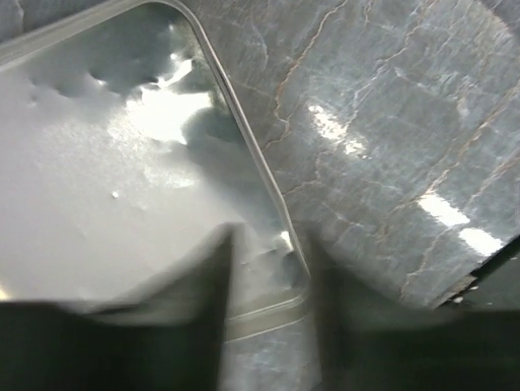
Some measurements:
**Question:** In image terms, is the tray at column 100, row 147 left of the end effector?
A) No B) Yes
**Answer:** B

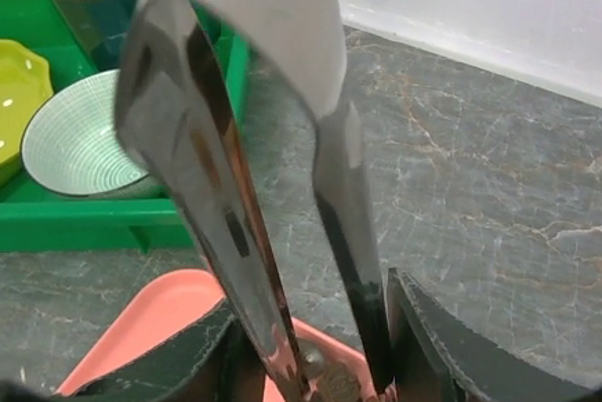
**Question:** In image terms, is the tray at column 22, row 217 left of the end effector?
A) No B) Yes
**Answer:** B

